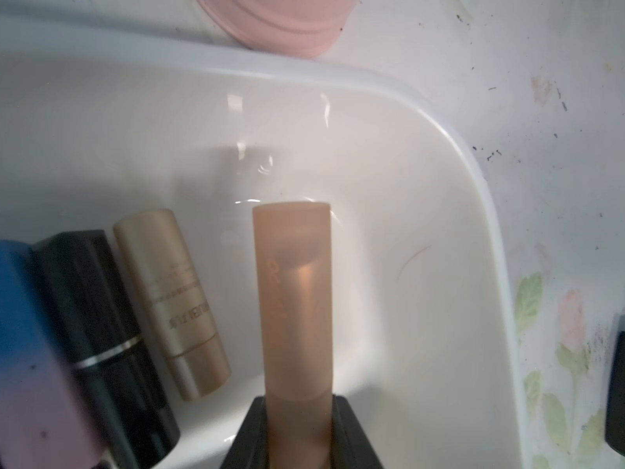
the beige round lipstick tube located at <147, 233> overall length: 7 centimetres
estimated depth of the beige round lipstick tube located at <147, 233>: 9 centimetres
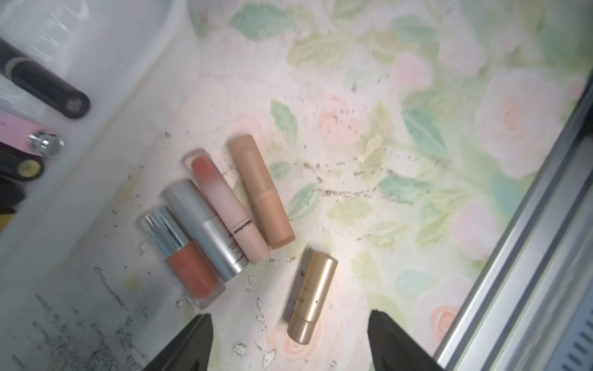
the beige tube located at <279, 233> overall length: 8 centimetres
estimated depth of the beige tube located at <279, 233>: 15 centimetres
